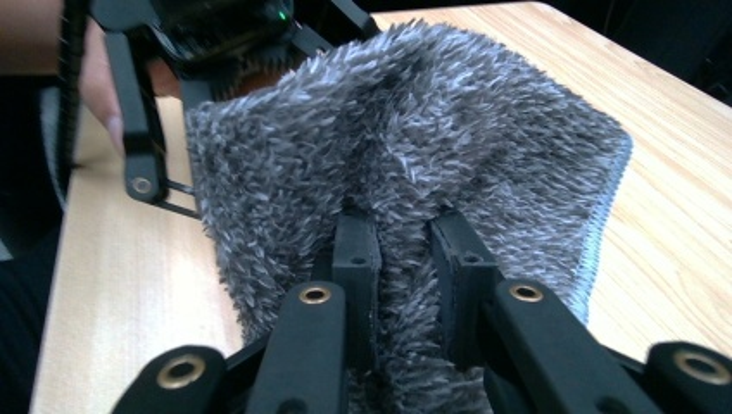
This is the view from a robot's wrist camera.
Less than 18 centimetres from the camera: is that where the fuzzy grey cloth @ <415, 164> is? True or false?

true

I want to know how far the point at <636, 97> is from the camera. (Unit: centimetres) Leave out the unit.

38.7

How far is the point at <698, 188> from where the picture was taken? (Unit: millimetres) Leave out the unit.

297

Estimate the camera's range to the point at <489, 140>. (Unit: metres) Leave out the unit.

0.089

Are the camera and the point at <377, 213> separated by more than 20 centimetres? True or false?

false

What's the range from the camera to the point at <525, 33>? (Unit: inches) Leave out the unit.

18.7

